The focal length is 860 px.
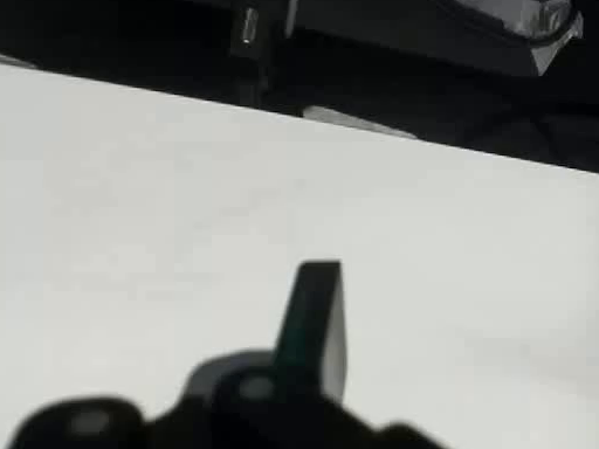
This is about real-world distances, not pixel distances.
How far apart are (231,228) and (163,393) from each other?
0.296ft

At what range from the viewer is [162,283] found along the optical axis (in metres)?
0.440

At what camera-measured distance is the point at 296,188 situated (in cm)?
43.4

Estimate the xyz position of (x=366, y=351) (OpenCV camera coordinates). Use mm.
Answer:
(35, 66, 446)

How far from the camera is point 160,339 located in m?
0.443

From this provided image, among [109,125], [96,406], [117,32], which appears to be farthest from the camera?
[117,32]

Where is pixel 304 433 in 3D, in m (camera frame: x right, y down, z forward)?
(0.001, 0.025, 0.102)

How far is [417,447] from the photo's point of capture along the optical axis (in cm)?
9.1

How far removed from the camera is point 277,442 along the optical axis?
102 millimetres

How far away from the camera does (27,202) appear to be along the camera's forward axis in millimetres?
434

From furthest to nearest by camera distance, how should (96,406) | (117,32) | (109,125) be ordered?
(117,32) → (109,125) → (96,406)

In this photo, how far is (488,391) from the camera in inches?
17.73

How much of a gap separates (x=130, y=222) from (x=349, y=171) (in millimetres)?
108

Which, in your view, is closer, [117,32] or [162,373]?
[162,373]

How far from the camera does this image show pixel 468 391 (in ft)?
1.477

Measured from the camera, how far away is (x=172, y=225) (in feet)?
1.430

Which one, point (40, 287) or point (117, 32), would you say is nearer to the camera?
point (40, 287)

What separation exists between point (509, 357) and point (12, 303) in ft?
0.813

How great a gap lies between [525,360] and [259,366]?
356 mm

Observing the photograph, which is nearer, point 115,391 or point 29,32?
point 115,391

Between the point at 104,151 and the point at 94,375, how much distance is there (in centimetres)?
11.0

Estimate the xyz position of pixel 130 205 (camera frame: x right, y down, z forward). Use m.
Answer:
(-0.079, -0.009, 0.434)

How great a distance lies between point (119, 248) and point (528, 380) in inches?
8.67
